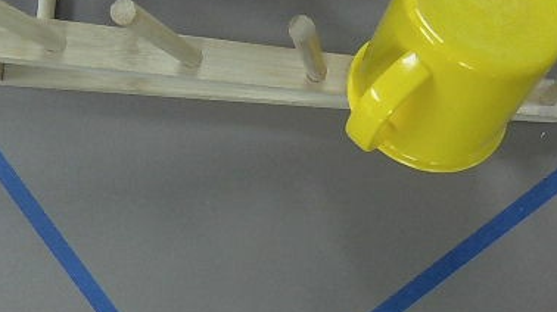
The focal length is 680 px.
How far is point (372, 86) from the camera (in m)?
0.253
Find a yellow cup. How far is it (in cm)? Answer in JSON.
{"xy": [460, 52], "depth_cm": 24.1}
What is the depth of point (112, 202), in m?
0.370
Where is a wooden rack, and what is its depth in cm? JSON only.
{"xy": [199, 58], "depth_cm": 29.9}
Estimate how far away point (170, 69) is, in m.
0.300
